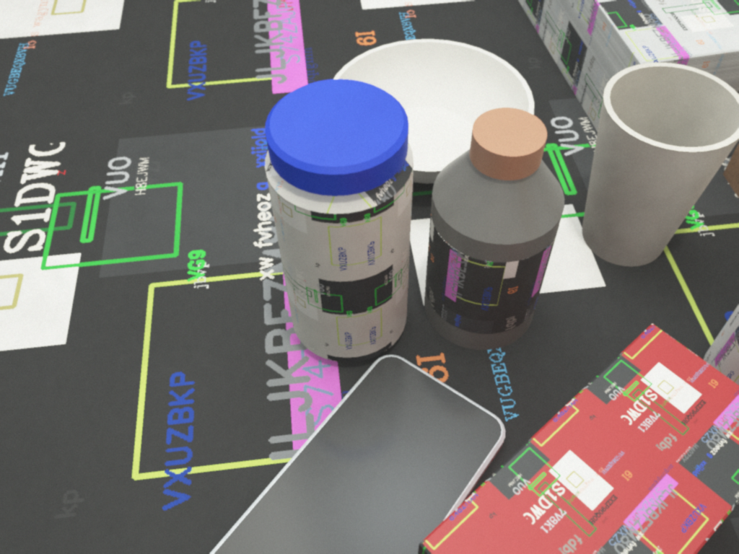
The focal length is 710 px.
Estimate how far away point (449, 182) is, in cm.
30.9
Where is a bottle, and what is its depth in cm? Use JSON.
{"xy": [491, 232], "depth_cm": 29.9}
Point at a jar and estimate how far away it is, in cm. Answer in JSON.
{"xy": [342, 214], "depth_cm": 27.1}
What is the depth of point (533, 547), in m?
0.229
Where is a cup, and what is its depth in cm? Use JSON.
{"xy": [647, 170], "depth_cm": 33.4}
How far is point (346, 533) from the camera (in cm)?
30.1
